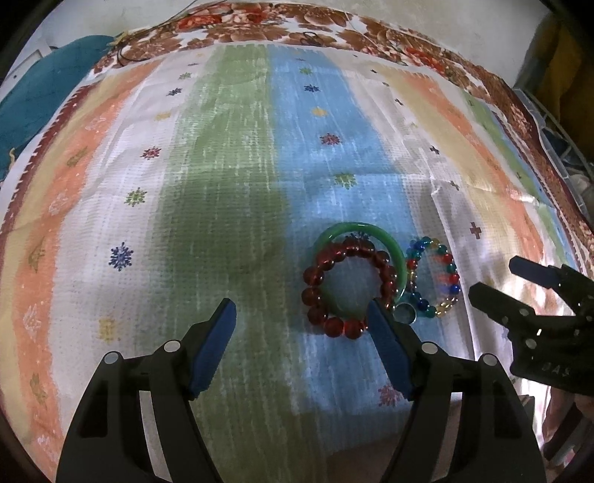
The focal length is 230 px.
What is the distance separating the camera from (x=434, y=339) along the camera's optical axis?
0.474ft

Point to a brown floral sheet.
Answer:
(371, 26)

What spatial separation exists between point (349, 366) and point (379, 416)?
46 mm

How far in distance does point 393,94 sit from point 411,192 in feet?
0.75

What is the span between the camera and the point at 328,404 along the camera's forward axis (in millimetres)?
118

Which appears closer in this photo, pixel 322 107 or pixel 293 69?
pixel 322 107

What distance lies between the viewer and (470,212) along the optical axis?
203mm

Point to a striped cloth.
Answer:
[230,156]

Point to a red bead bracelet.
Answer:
(316, 275)

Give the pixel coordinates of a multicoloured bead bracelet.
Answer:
(450, 277)

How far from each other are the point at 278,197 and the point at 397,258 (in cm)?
10.4

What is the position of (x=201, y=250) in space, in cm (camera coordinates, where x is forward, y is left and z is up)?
(15.1, 7.0, -0.4)

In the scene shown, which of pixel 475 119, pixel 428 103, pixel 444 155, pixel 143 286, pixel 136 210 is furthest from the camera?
pixel 475 119

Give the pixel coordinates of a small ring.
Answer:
(405, 313)

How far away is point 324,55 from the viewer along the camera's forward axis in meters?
0.34

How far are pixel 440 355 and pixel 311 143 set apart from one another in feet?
0.68

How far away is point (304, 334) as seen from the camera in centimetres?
13.8

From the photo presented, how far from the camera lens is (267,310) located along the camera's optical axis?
14.2cm

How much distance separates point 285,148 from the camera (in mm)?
204

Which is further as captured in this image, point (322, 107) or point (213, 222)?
point (322, 107)

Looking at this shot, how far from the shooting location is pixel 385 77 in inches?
13.19

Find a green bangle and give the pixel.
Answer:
(397,253)

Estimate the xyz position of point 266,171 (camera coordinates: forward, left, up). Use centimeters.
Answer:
(19.0, 3.0, 6.4)
